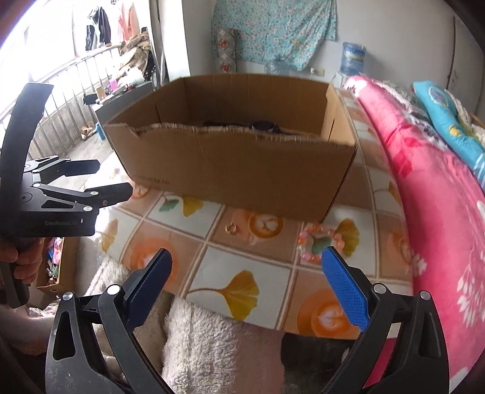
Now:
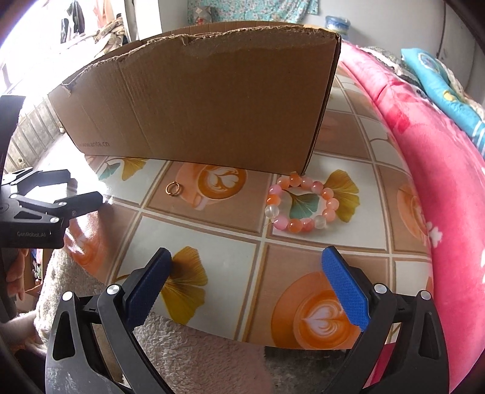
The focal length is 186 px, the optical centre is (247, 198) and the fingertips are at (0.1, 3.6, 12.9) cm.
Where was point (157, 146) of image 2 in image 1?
[216, 193]
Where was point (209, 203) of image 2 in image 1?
[259, 241]
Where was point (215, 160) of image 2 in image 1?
[260, 208]
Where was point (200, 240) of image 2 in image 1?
[253, 265]
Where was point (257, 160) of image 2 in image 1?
[291, 211]
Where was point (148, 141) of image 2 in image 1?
[209, 188]
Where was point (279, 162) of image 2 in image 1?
[306, 214]
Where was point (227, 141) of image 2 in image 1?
[273, 199]
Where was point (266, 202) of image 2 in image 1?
[297, 242]
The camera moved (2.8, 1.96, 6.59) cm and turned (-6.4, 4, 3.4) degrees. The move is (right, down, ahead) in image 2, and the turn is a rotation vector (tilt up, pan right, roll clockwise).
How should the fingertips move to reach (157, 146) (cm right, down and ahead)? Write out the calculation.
Match in image 1: (216, 193)
Lens distortion: too large to triangulate
Depth: about 14.5 cm
Right of the camera: about -7.9 cm
Down from the camera: about -4.6 cm
From the fingertips = (right, down, depth) - fingertips = (-7.9, -4.6, 14.5) - (0.1, 3.6, 12.9) = (-8.0, -8.2, 1.6) cm
Between the fingers? no
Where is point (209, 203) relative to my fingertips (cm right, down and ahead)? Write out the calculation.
Match in image 1: (259, 241)
Lens distortion: small
With the camera's turn undone = (259, 241) rotated by (6.4, -4, -3.4) degrees = (248, 219)
Shift in x = 248 - 209 = 39 px
Pixels from centre = 248 - 247 = 1 px
Depth = (focal length * move right - pixels from centre * move ahead) / shift = (186 * 2.8 - 1 * 6.59) / 39 = (520.8 - 6.59) / 39 = 514.21 / 39 = 13.2 cm
Right of the camera = (x - centre x) * depth / focal length = (209 - 247) * 13.2 / 186 = -2.7 cm
Down from the camera = (y - centre y) * depth / focal length = (203 - 198) * 13.2 / 186 = 0.4 cm
From the fingertips = (right, down, depth) - fingertips = (-2.7, 0.4, 13.2) - (0.1, 3.6, 12.9) = (-2.8, -3.2, 0.3) cm
Between the fingers? no
